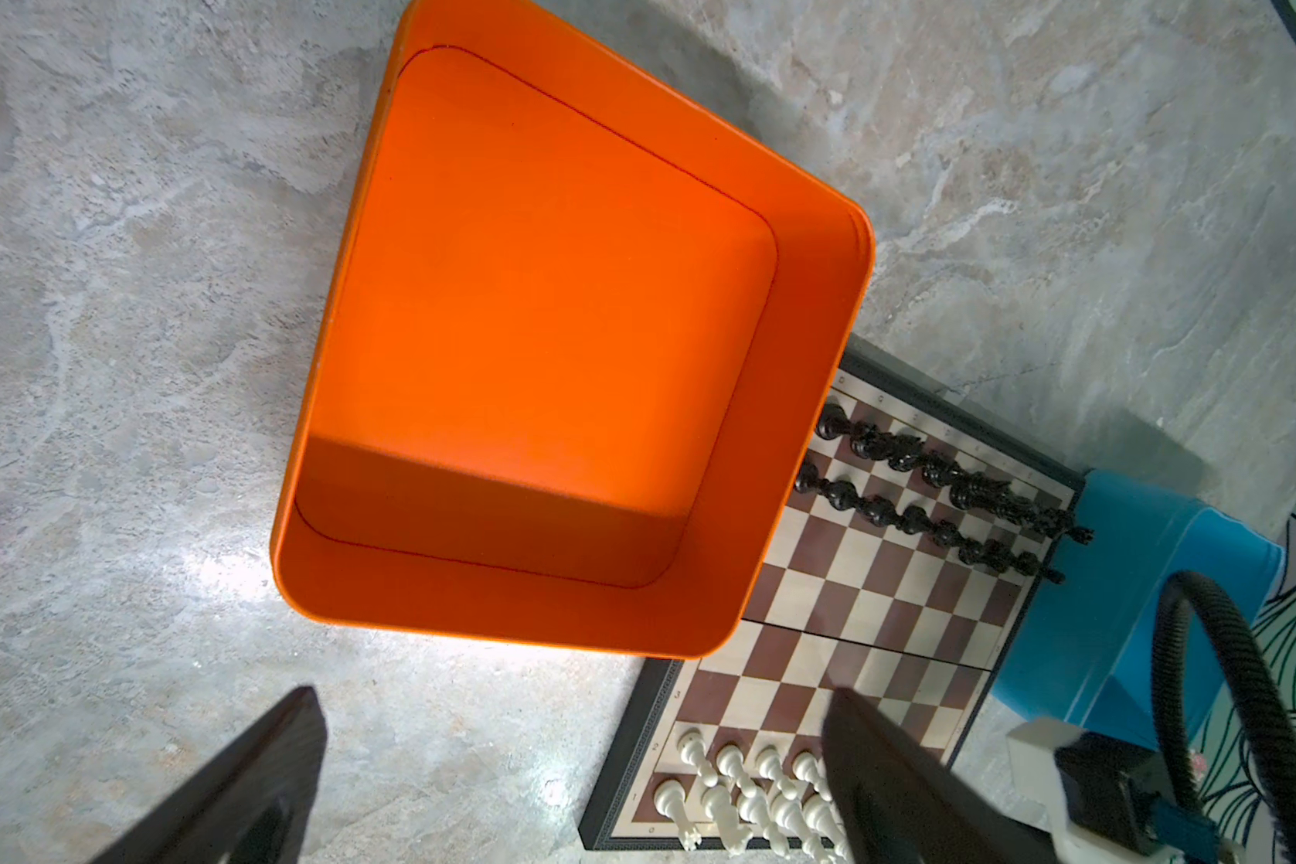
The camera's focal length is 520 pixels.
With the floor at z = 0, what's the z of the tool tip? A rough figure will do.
The tips are 14cm up.
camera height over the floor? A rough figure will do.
It's 22cm up.
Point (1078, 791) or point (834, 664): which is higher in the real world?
It's point (1078, 791).
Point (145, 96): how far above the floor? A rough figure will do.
It's 0cm up.
